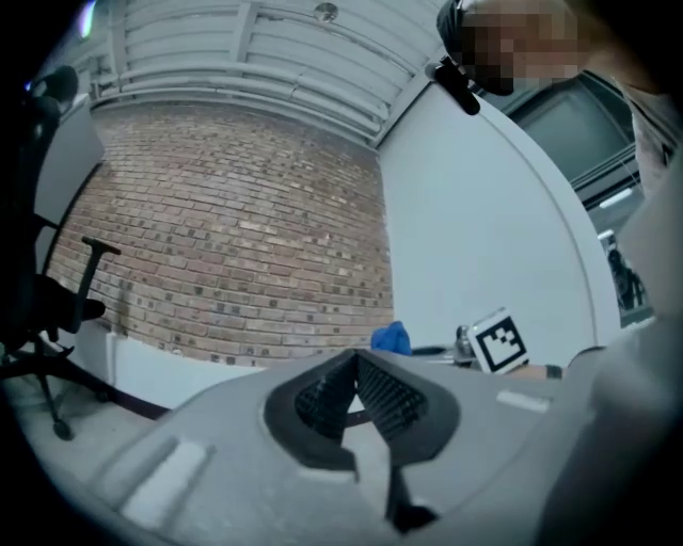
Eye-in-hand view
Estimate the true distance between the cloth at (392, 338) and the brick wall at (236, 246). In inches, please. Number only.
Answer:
34.1
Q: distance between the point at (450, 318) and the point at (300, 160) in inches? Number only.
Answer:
58.6
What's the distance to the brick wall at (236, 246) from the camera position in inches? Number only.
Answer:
29.3
